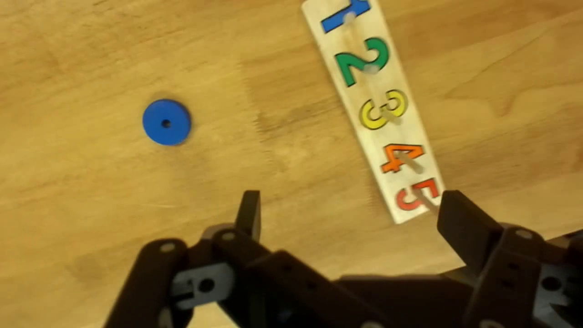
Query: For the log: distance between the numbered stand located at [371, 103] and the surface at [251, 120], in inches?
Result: 4.1 inches
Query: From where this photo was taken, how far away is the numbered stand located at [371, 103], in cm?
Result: 28.3 centimeters
